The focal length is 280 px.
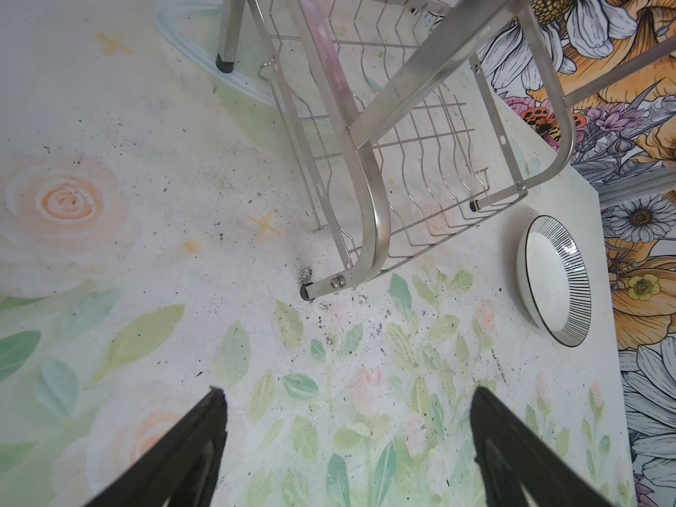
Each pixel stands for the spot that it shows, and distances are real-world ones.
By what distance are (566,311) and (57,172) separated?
2.208 ft

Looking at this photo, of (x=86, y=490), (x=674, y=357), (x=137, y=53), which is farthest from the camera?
(x=674, y=357)

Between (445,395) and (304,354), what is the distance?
0.189 metres

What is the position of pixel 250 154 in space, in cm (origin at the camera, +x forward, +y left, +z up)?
(27.7, 8.4, 9.0)

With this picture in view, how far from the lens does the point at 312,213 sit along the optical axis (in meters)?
0.297

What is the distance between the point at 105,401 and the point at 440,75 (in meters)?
0.265

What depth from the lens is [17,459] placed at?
0.580 ft

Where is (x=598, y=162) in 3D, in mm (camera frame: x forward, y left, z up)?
(675, -654, 216)

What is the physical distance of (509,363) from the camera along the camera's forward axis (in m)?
0.405

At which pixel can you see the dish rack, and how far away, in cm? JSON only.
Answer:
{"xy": [367, 211], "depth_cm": 15.4}

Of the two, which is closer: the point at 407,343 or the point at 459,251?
the point at 407,343

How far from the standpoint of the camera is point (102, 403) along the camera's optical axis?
0.647ft

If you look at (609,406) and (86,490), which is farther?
(609,406)

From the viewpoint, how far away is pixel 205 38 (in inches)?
10.93

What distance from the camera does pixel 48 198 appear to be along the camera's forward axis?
203 millimetres

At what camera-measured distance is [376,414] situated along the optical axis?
0.290m

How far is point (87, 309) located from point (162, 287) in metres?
0.044

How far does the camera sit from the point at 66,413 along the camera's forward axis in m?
0.189

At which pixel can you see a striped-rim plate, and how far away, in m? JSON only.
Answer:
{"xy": [554, 281], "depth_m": 0.493}
